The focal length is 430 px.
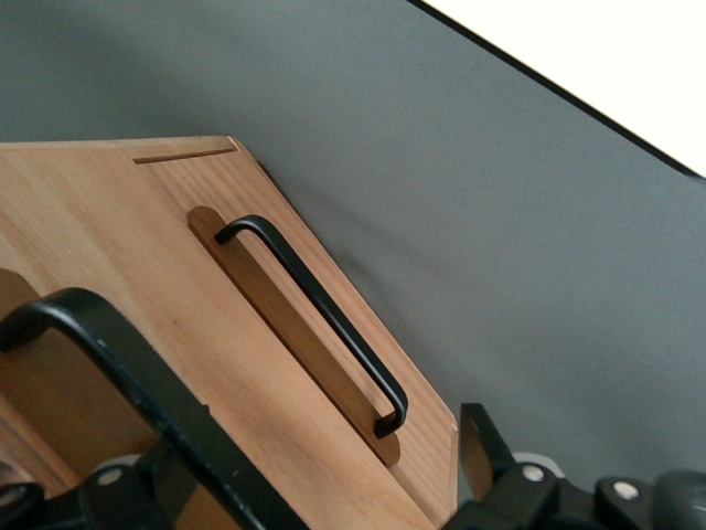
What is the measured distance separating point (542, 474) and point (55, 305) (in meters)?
0.125

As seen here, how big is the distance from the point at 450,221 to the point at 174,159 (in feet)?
0.705

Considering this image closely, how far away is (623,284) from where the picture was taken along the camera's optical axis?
339 mm

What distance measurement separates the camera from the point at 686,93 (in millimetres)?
288

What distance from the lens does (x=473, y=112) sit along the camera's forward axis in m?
0.325

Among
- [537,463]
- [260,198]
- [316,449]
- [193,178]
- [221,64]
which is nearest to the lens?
[537,463]

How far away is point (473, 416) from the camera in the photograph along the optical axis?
126 millimetres

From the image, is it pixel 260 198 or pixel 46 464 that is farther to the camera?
pixel 260 198

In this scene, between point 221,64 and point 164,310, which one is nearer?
point 164,310

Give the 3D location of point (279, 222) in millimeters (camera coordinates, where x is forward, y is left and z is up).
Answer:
(339, 63, 34)

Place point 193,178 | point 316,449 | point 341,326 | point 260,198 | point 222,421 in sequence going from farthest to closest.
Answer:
point 260,198 → point 193,178 → point 341,326 → point 316,449 → point 222,421

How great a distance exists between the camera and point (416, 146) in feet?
1.124

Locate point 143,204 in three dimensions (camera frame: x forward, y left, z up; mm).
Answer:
(226, 114, 32)

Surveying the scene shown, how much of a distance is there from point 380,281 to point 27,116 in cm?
38.6

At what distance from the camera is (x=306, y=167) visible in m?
0.370

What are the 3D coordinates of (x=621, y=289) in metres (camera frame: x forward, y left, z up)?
(0.341, -0.213, -0.020)

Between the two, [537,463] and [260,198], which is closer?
[537,463]

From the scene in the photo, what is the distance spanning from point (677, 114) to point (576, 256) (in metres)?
0.119

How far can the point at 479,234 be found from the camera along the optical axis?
1.160ft

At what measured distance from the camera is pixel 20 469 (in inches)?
4.57

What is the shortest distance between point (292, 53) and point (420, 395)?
12.05 inches

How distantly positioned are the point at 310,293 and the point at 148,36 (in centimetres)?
28.6

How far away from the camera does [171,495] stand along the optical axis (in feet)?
0.362
